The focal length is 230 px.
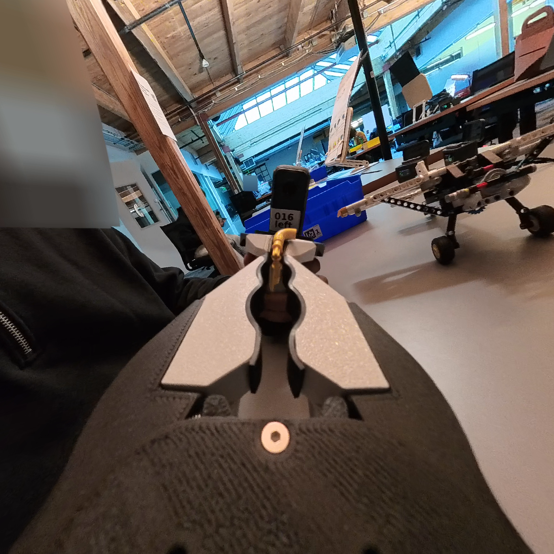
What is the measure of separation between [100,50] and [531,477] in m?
2.441

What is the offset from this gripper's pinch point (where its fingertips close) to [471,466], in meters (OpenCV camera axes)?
(0.041, 0.055, -0.103)

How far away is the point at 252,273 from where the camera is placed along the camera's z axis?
11.2 cm

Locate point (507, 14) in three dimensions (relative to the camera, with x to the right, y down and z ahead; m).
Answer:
(4.246, -4.824, 4.273)

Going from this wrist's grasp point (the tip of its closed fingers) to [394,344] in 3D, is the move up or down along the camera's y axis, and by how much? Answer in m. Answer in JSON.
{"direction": "down", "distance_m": 0.037}

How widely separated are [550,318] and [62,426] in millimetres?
390

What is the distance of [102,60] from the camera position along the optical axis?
1522 mm

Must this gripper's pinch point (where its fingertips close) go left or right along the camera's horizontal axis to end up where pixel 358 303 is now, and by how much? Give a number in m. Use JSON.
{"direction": "right", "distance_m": 0.098}

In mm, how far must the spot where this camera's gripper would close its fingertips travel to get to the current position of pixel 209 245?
1942

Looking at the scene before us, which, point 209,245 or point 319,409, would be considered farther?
point 209,245

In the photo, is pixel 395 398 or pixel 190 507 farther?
pixel 395 398

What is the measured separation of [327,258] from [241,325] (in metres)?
0.386

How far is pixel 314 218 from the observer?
1.691ft

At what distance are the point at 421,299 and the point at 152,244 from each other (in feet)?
16.288

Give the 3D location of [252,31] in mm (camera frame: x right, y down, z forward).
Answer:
(-450, -4481, 4239)

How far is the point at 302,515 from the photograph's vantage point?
0.040 metres

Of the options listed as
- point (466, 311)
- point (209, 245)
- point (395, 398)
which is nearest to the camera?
point (395, 398)

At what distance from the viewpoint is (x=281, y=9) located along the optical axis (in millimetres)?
4074

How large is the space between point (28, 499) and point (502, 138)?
9.961 ft

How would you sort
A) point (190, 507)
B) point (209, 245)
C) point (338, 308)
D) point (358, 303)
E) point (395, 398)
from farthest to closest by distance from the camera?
1. point (209, 245)
2. point (358, 303)
3. point (338, 308)
4. point (395, 398)
5. point (190, 507)

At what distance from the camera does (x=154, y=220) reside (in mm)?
4688

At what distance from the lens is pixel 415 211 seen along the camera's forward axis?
457mm

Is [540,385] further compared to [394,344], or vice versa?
[540,385]

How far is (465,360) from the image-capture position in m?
0.166

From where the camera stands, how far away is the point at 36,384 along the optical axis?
7.87 inches

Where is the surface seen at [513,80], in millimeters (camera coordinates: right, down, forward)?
(1696, -1407, 1665)

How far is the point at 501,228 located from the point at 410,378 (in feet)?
1.119
